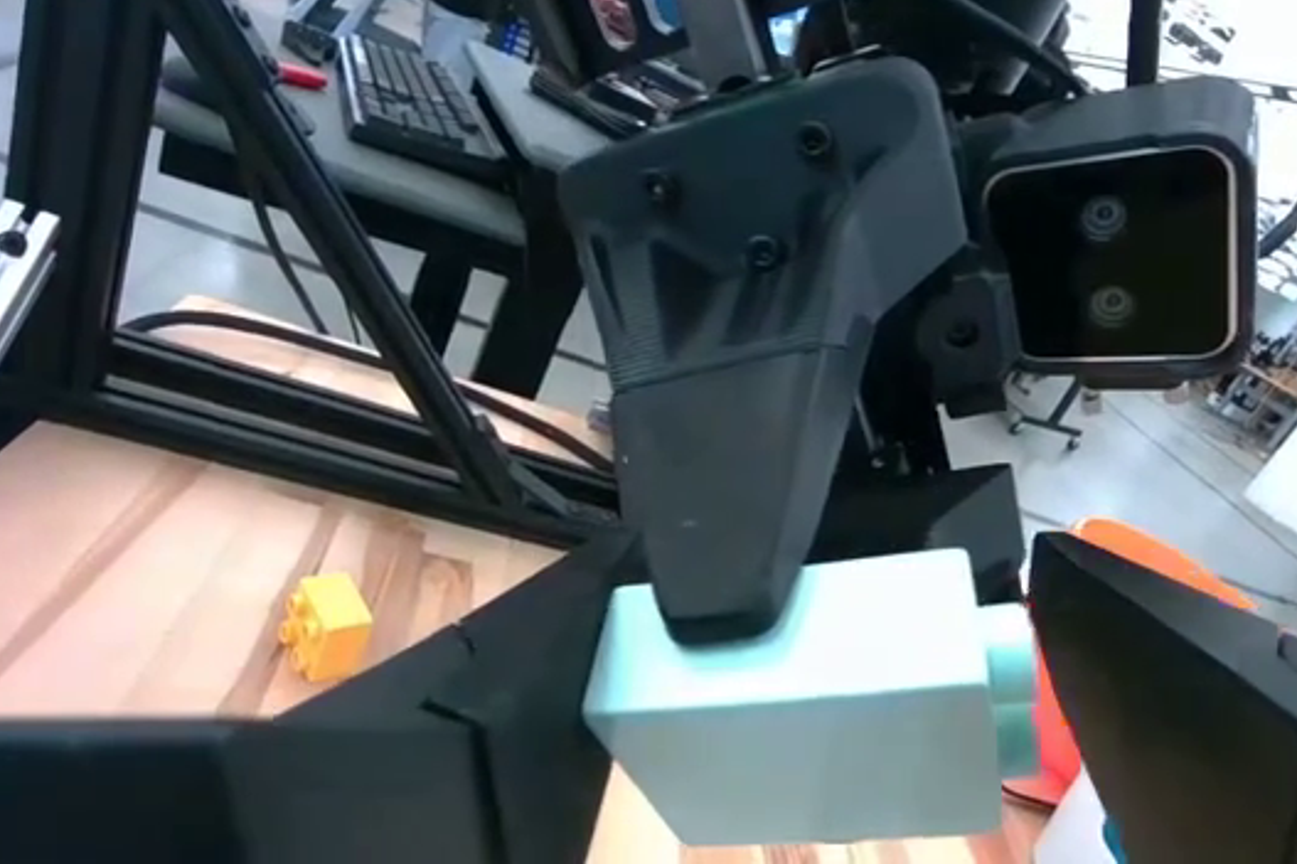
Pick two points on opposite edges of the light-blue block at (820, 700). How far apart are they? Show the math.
True size ≈ 4.2 cm
Opposite edges: (586, 716), (1031, 687)
Size in the image = √((1031 - 586)² + (716 - 687)²) = 446 px
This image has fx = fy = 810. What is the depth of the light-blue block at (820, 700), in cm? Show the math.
Depth = focal length · true size / size in the image = 810 · 4.2 / 446 = 7.6 cm
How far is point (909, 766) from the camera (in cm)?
7.9
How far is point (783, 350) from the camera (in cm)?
9.6
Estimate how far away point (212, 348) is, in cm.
48.8
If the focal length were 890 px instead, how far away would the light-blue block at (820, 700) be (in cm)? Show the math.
Depth = focal length · true size / size in the image = 890 · 4.2 / 446 = 8.4 cm
